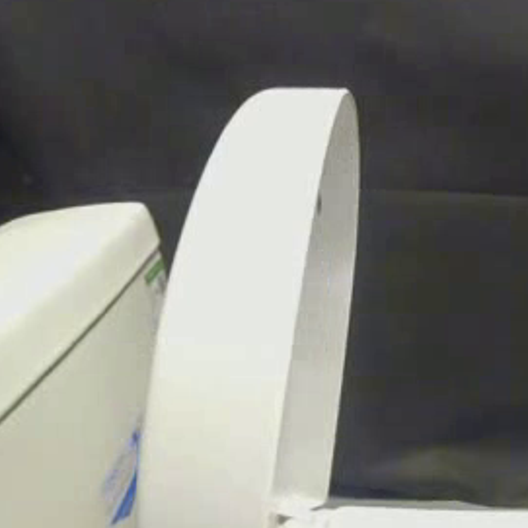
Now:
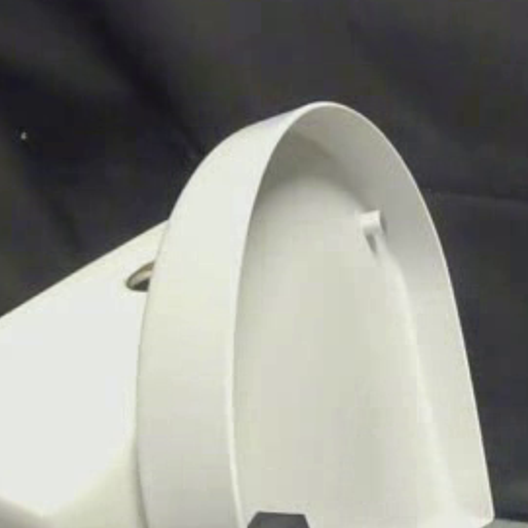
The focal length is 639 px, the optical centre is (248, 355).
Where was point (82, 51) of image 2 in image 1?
out of view
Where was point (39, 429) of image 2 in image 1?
out of view
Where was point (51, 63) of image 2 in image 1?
out of view
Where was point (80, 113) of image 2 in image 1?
out of view
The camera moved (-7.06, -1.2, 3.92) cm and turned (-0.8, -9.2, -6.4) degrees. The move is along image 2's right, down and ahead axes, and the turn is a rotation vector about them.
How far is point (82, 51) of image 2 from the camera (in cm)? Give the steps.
Same point in image 1: out of view, so can't triangulate
Depth ~ 82.8 cm
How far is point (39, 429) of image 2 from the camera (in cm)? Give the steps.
Same point in image 1: out of view, so can't triangulate
Depth ~ 19.2 cm
